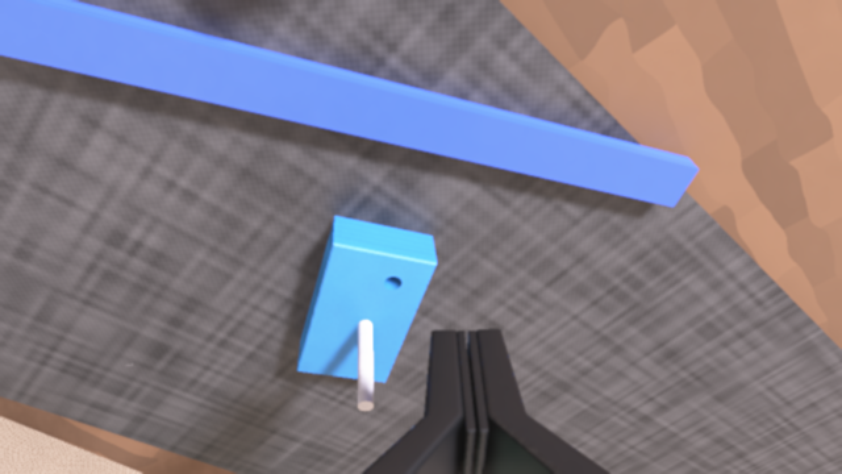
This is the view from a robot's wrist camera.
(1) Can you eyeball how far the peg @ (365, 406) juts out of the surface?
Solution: ~1.3 inches
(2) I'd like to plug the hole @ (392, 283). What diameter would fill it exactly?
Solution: ~0.2 inches
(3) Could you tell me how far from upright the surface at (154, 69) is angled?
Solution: ~90°
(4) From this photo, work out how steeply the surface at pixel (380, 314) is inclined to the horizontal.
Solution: ~0°
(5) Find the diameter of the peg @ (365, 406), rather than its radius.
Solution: ~0.2 inches
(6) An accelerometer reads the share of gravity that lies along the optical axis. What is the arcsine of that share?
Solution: ~52°
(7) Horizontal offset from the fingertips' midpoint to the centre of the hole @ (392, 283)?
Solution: ~1.2 inches
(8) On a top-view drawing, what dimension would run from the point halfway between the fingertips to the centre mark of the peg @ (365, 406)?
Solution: ~2.1 inches
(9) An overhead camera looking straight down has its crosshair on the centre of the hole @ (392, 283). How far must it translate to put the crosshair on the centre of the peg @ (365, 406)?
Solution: ~0.9 inches
